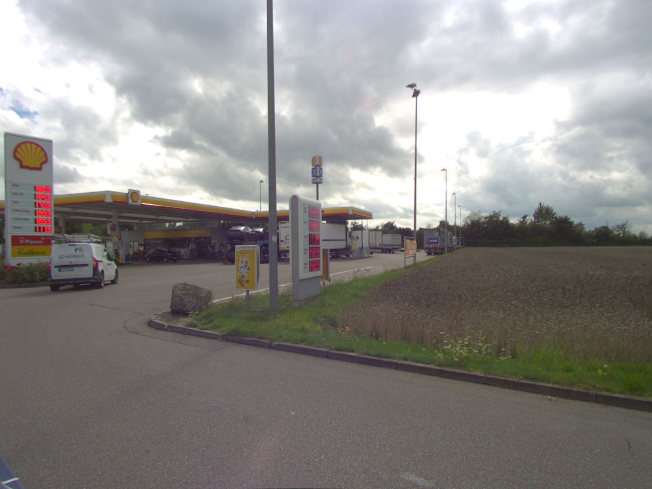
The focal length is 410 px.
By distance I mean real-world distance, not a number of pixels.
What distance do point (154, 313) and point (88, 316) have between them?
1.47 m

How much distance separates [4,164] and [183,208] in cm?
1903

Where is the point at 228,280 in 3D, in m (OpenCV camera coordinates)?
(-4.61, 1.66, 19.00)

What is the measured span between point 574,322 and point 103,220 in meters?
53.0

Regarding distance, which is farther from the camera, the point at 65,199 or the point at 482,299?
the point at 65,199

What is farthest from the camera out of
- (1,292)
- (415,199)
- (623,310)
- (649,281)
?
(415,199)

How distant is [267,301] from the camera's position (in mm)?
9447

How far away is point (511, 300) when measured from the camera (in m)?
7.73

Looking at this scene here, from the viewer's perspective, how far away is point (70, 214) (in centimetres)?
3807

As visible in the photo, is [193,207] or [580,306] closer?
[580,306]

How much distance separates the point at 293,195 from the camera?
967 centimetres

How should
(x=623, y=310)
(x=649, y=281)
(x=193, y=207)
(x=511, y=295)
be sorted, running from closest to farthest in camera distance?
(x=623, y=310)
(x=511, y=295)
(x=649, y=281)
(x=193, y=207)

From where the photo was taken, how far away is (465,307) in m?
8.09

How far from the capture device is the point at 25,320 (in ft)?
28.2

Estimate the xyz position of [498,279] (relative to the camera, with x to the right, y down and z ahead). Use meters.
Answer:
(4.93, 0.98, 11.98)

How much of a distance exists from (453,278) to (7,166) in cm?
2086

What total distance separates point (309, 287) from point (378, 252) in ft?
195

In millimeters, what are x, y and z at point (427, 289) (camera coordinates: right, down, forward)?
(2419, 1052, 9980)

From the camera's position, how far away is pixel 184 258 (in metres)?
49.3

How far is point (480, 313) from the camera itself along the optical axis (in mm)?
7540

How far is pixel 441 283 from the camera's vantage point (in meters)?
11.0

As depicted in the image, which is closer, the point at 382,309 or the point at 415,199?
the point at 382,309

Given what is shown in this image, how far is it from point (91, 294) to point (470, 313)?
12386 mm
